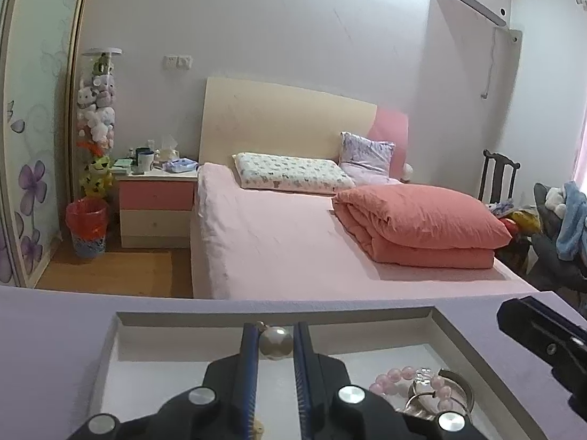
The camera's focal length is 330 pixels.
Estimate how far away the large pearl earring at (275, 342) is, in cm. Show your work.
Real span ≈ 1.4 cm
Opposite edges: (275, 326), (275, 359)
Span in pixels = 359 − 326 = 33 px
Depth = focal length × real span ÷ span in pixels = 330 × 1.4 ÷ 33 = 14.0 cm
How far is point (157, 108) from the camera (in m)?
1.81
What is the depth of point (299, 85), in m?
1.95
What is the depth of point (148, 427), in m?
0.06
